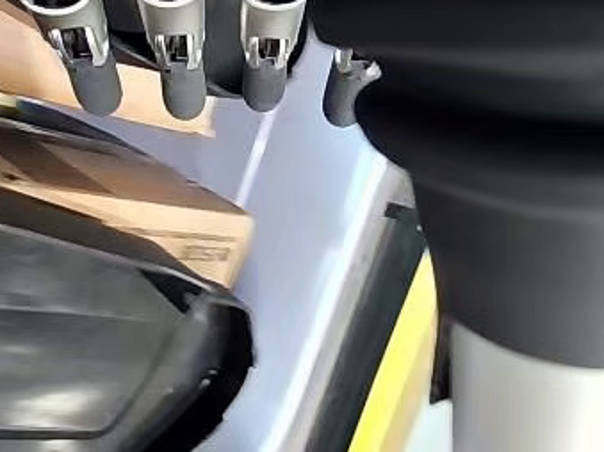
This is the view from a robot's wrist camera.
What's the depth to the spot at 97,132? Round it. Spell it out. Thirty-four centimetres.
5 centimetres — is the spot at 474,335 closer than that to the camera? Return a boolean. False
What's the depth to the spot at 234,356? Round it. Spell it out. Thirty-five centimetres.
What depth would a depth sensor at the camera report for the spot at 339,200? Round it. Spell it out. Forty centimetres.
What distance separates the spot at 143,427 from the camera? Round it. Spell it out. Thirty-two centimetres.
